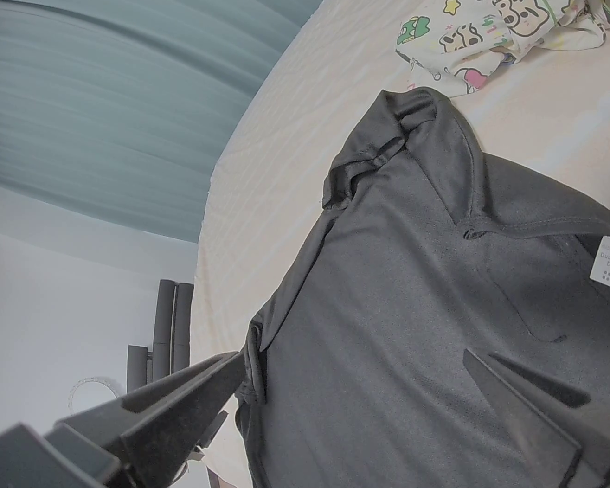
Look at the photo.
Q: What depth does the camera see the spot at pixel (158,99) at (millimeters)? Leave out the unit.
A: 1289
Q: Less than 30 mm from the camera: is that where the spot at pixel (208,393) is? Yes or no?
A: no
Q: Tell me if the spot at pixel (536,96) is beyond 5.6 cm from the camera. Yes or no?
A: yes
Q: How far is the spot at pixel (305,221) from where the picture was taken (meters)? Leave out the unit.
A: 0.357
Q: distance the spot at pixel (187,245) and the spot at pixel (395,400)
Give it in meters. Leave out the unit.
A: 2.705
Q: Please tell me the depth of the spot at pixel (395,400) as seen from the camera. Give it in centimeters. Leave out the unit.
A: 17.0
